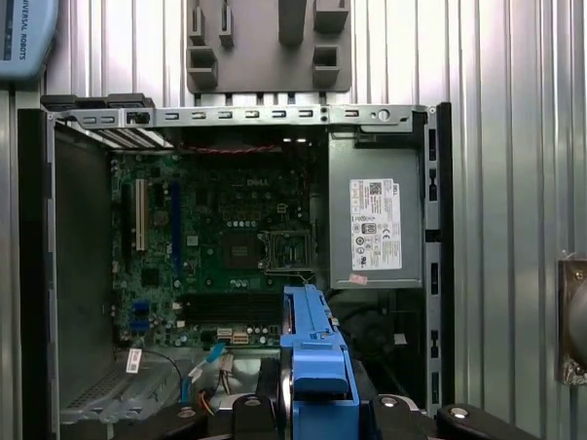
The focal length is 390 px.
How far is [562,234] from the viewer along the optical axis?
1.623 feet

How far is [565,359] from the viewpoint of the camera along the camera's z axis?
1.599 feet

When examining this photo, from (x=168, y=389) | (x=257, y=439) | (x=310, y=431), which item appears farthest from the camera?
(x=168, y=389)

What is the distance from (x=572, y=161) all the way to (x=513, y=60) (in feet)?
0.494

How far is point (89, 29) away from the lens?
492mm

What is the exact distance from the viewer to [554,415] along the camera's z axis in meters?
0.489

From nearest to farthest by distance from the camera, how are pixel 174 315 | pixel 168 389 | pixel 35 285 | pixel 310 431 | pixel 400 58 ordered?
1. pixel 310 431
2. pixel 35 285
3. pixel 168 389
4. pixel 174 315
5. pixel 400 58

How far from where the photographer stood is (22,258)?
12.23 inches

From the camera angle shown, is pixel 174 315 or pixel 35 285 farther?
pixel 174 315

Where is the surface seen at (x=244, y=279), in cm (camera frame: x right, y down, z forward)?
(-5.9, 7.3, 46.8)

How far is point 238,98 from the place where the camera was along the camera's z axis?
1.608ft

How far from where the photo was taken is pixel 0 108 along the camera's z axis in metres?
0.486

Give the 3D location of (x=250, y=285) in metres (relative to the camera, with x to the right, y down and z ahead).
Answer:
(-0.052, 0.080, 0.467)

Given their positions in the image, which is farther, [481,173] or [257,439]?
[481,173]

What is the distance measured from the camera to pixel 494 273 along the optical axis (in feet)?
1.614

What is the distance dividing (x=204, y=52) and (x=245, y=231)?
0.216 m

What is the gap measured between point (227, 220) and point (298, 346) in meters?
0.341

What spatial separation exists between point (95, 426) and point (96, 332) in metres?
0.121

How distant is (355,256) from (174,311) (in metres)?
0.245

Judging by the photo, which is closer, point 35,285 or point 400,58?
point 35,285

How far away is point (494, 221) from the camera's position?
49.3 cm

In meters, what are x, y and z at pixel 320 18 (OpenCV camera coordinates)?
(0.033, -0.241, 0.463)

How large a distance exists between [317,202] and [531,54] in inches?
13.46
